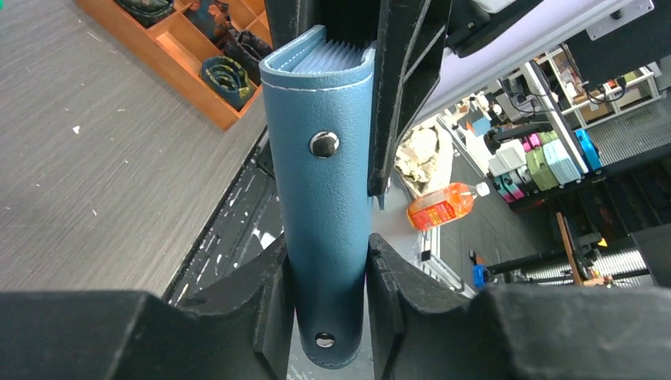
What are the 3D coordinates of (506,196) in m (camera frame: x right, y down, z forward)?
(2.405, 0.064, 4.772)

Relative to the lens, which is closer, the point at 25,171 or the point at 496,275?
the point at 25,171

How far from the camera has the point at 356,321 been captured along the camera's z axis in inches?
4.66

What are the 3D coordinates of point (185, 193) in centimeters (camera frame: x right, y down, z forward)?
(-20.9, 0.2, 47.7)

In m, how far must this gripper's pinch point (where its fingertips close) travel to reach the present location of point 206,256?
0.37

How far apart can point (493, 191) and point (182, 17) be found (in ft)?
15.69

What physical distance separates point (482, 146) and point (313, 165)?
152.6 centimetres

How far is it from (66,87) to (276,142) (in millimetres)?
472

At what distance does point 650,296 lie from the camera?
3.4cm

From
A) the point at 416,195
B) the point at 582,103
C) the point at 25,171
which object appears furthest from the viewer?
the point at 582,103

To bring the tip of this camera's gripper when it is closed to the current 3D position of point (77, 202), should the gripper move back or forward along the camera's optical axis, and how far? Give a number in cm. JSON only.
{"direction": "forward", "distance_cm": 22.9}

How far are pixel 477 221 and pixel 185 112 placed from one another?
369.5cm

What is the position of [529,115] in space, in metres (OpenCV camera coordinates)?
(0.560, -0.222, 0.978)

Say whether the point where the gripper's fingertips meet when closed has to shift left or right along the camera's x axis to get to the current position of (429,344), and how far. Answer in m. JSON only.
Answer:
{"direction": "right", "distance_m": 0.016}

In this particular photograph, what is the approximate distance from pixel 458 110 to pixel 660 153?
432.4cm

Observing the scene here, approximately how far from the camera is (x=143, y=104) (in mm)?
483

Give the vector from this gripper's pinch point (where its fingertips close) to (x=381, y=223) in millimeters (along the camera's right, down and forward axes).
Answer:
(111, 56, 652)

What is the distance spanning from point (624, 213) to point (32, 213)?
5625 mm

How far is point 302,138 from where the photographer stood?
0.265 ft

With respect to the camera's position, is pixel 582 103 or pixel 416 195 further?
pixel 582 103

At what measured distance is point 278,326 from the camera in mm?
87

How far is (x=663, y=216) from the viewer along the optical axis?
4.06m

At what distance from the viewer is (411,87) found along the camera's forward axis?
0.495 ft

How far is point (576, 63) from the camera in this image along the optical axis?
0.84 meters

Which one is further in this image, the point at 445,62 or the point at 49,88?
the point at 445,62

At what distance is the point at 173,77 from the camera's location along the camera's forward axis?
517 millimetres

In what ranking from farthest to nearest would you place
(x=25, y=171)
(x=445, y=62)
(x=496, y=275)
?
(x=496, y=275) > (x=445, y=62) > (x=25, y=171)
